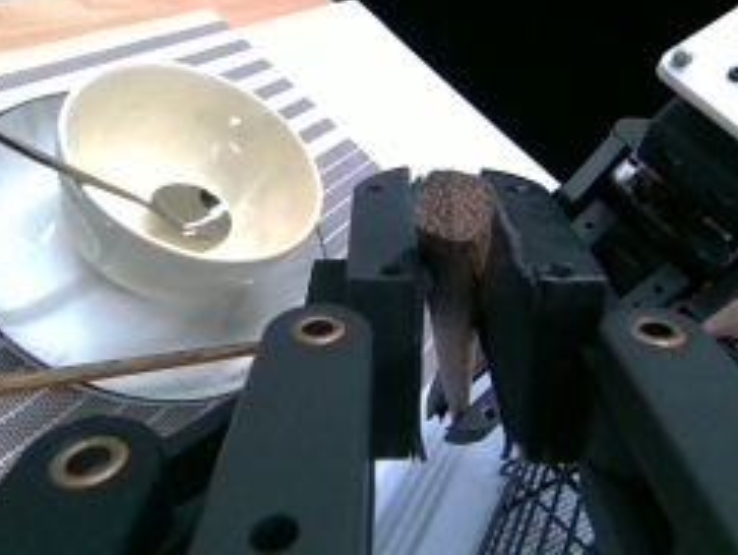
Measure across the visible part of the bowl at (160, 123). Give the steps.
Physical size ~ 11.9 cm
Edge pixels: (62, 181), (318, 181)
Size in the image = 318 - 62 = 256 px
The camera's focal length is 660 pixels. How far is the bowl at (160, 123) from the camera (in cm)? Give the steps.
Distance = focal length * physical size / size in the image = 660 * 11.9 / 256 = 30.7 cm
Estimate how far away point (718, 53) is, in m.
0.185
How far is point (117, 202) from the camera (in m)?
0.314
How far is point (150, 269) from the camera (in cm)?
26.8
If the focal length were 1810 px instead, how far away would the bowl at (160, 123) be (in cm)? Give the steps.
Distance = focal length * physical size / size in the image = 1810 * 11.9 / 256 = 84.1 cm
